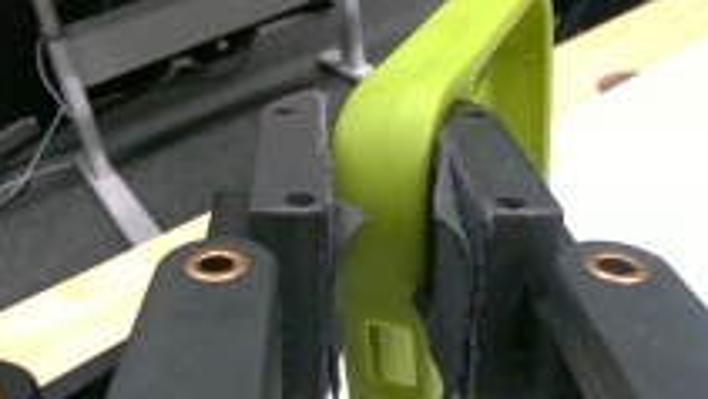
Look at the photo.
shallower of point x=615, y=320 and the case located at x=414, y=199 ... point x=615, y=320
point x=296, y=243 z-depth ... 85mm
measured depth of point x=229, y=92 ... 2048mm
